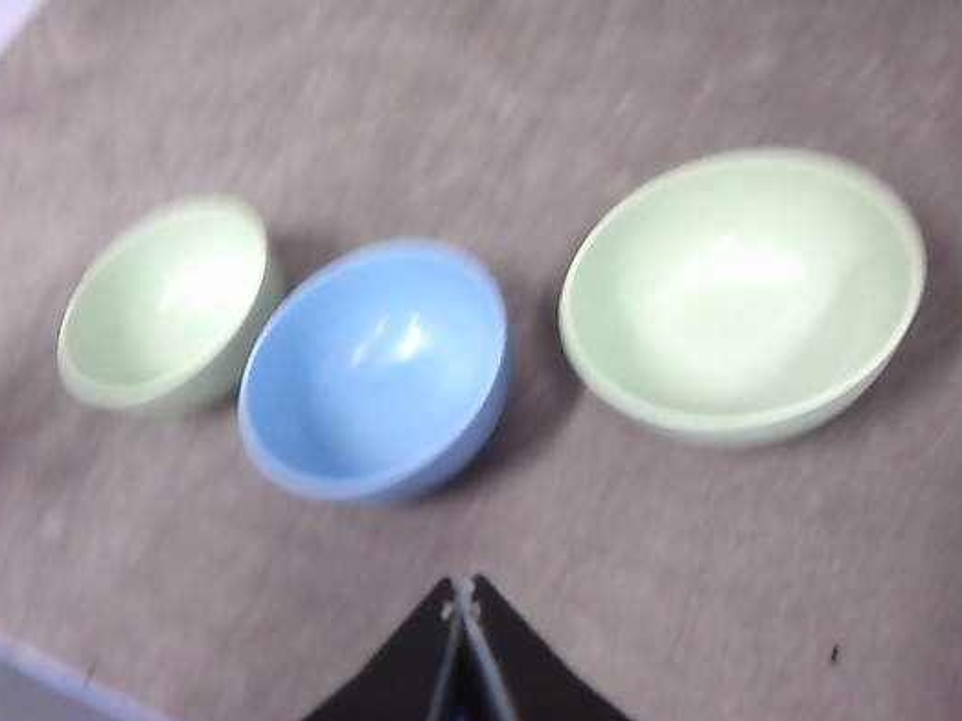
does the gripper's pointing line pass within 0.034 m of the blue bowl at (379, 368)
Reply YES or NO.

NO

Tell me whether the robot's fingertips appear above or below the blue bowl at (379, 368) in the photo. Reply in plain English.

In the photo, the robot's fingertips are below the blue bowl at (379, 368).

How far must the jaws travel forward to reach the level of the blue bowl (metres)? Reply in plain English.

About 0.309 m.

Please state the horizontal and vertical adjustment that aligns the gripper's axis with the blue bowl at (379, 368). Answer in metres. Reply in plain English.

Go 0.044 m to the left and 0.052 m down.

